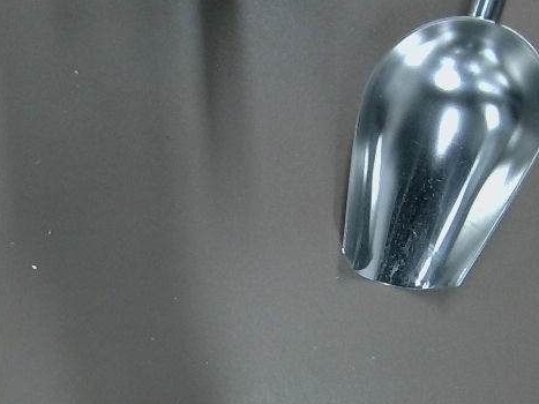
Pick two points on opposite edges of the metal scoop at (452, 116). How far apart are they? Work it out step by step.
True size ≈ 14.7 cm
Edge pixels: (367, 278), (502, 25)
Size in pixels = √((502 - 367)² + (278 - 25)²) = 287 px
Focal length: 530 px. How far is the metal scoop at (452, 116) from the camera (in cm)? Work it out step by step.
Depth = focal length × true size / size in pixels = 530 × 14.7 / 287 = 27.1 cm
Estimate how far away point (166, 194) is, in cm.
31.9
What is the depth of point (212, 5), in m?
0.309
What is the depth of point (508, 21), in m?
0.308
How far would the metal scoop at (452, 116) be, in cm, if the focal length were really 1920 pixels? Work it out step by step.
Depth = focal length × true size / size in pixels = 1920 × 14.7 / 287 = 98.3 cm
